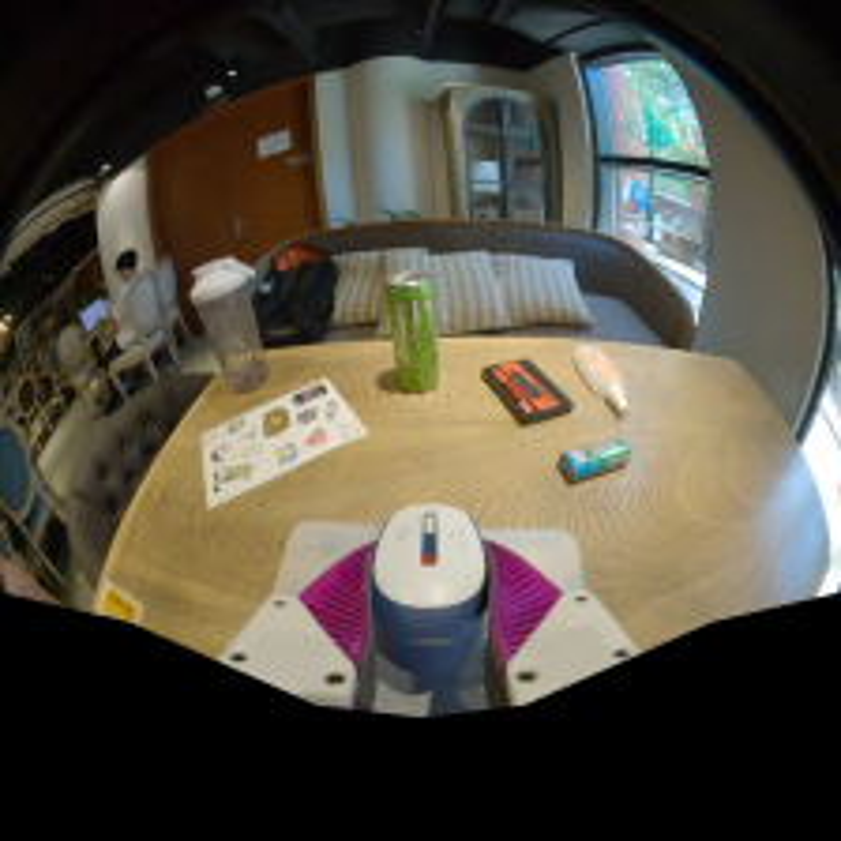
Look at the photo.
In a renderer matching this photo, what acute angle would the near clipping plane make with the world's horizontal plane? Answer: About 49 deg.
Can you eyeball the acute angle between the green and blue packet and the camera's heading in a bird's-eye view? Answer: About 83 deg.
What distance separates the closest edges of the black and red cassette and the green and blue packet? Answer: About 6.8 cm.
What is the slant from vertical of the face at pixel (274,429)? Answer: About 90 deg.
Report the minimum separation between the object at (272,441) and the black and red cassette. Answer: About 16.7 cm.
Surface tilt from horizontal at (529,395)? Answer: About 1 deg.
